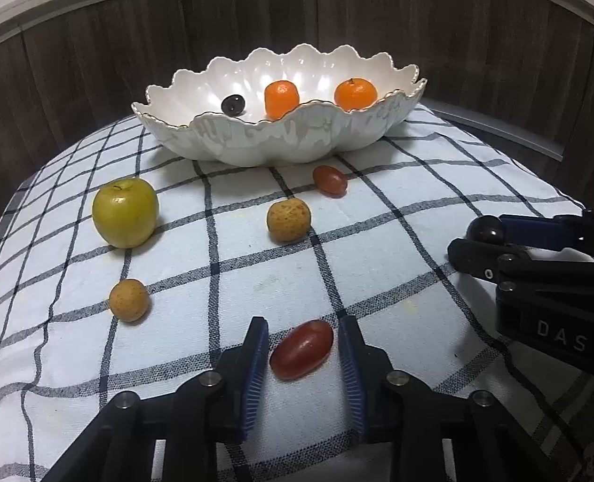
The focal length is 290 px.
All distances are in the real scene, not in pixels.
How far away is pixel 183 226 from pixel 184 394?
14.0 centimetres

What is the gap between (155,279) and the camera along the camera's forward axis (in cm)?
15.6

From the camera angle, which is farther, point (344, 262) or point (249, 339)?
point (344, 262)

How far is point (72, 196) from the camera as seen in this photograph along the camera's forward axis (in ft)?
0.768

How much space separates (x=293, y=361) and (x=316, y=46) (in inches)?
24.97

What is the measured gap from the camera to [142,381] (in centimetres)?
11.0

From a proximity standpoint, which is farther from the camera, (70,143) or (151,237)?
(70,143)

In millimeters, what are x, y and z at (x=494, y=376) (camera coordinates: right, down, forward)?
(90, 61, 99)

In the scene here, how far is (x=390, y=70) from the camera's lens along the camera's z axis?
277mm

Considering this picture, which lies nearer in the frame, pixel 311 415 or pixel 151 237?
pixel 311 415

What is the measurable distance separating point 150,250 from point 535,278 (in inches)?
8.26

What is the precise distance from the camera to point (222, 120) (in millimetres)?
156

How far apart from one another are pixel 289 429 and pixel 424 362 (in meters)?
0.065

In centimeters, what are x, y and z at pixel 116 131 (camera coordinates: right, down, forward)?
(-27.1, -16.7, 35.1)

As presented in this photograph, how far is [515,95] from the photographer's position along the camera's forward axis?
40.0cm

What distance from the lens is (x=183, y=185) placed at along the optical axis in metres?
0.227

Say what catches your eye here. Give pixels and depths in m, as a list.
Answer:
- red tomato [302,349]: 0.109 m
- green apple [125,212]: 0.153 m
- bowl [259,143]: 0.180 m

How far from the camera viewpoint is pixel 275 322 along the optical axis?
133 mm
